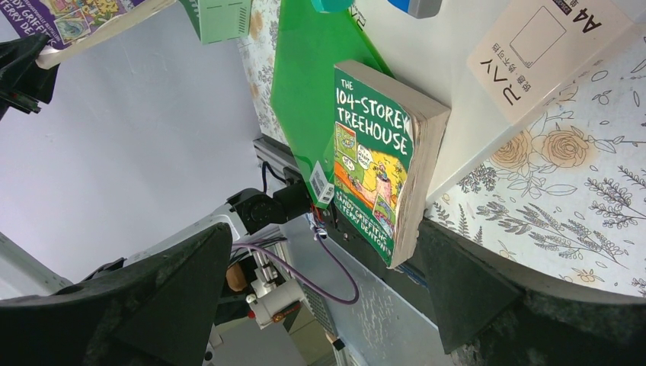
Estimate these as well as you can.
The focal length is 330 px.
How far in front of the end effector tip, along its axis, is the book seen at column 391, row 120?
0.147 meters
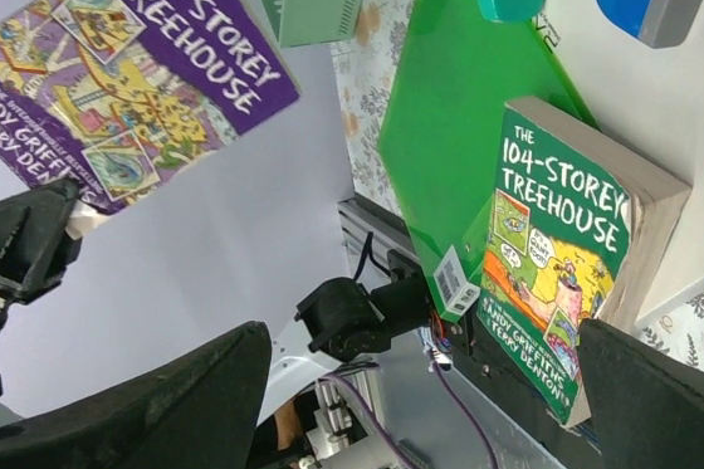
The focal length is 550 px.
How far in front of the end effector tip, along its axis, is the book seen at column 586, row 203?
0.145 meters
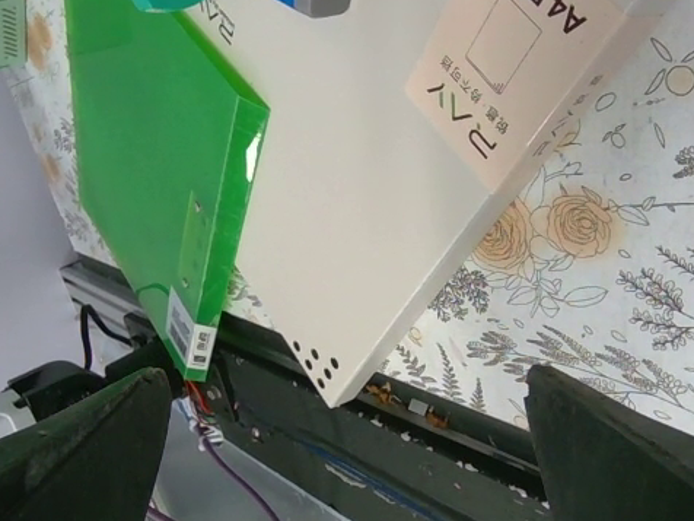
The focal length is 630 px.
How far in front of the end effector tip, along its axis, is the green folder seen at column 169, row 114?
0.283 meters
